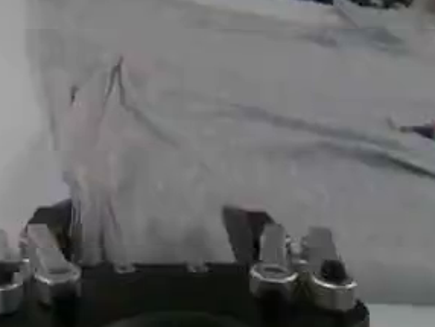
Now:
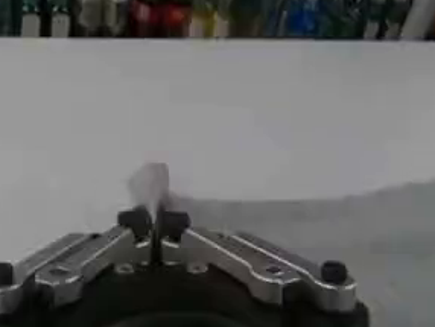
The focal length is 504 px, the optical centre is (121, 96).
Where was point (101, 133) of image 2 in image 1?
[45, 13]
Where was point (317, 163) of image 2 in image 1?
[221, 64]
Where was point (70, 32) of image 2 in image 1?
out of view
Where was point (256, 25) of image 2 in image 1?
hidden
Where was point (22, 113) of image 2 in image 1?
out of view
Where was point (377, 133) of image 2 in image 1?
[286, 58]
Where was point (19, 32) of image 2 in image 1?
out of view
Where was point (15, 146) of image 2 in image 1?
out of view
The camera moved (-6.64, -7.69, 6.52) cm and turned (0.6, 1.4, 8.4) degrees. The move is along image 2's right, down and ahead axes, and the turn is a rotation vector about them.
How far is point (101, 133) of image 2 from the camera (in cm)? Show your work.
Same point in image 1: (45, 13)
Lens distortion: small
With the camera's turn undone = (45, 13) rotated by (-0.6, -1.4, -8.4) degrees = (22, 31)
Parallax in y = 31 - 133 = -102 px
Pixels from centre = 31 - 96 = -65 px
Depth = (focal length * move down - pixels from centre * move ahead) / parallax = (504 * (-7.69) - (-65) * 6.52) / (-102) = (-3875.76 - (-423.8)) / (-102) = -3451.96 / (-102) = 33.8 cm
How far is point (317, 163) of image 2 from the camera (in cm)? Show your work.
Same point in image 1: (221, 64)
Lens distortion: small
With the camera's turn undone = (221, 64) rotated by (-0.6, -1.4, -8.4) degrees = (203, 56)
Parallax in x = 203 - 317 = -114 px
Pixels from centre = 203 - 121 = 82 px
Depth = (focal length * move right - pixels from centre * move ahead) / parallax = (504 * (-6.64) - 82 * 6.52) / (-114) = (-3346.56 - 534.64) / (-114) = -3881.2 / (-114) = 34.0 cm
